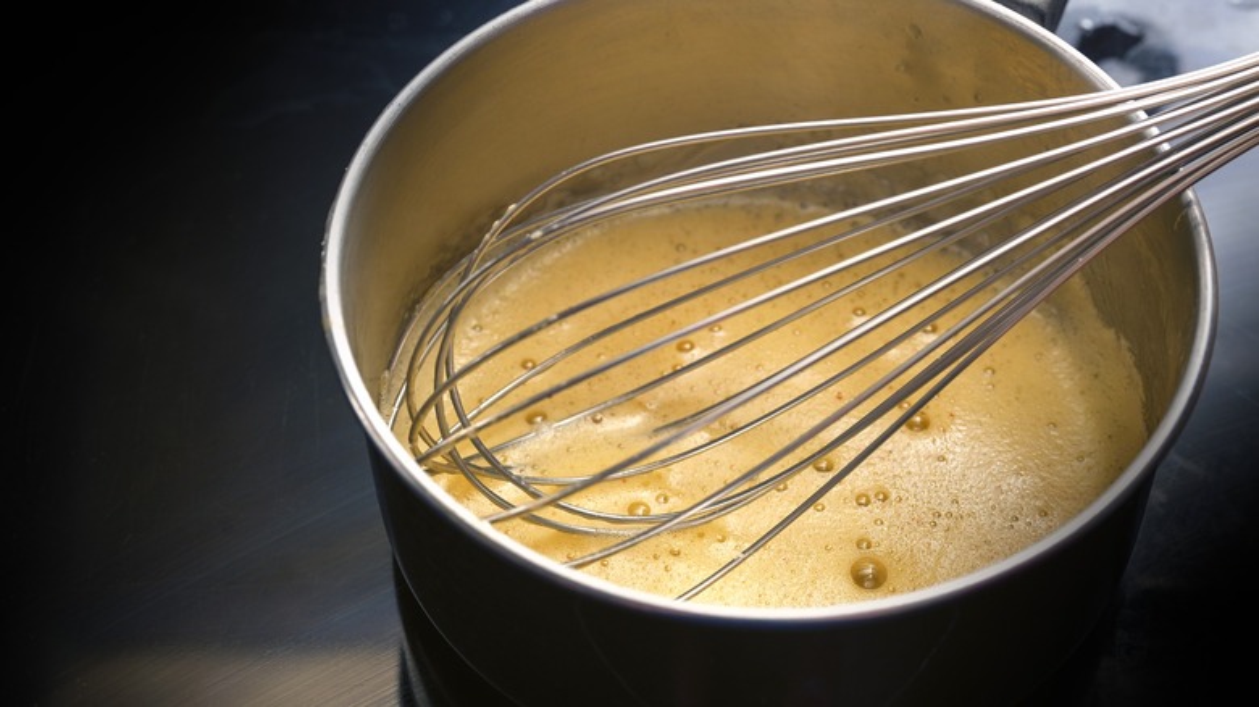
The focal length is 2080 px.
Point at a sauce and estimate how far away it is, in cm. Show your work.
Location: (870, 515)
Opposite edges: (425, 367), (1129, 457)
Apparent span = √((1129 − 425)² + (457 − 367)²) = 710 px
Physical span ≈ 13.0 cm
Depth = focal length × physical span ÷ apparent span = 2080 × 13.0 ÷ 710 = 38.1 cm
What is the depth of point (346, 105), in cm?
44.3
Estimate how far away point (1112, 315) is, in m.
0.39
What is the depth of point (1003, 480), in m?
0.37
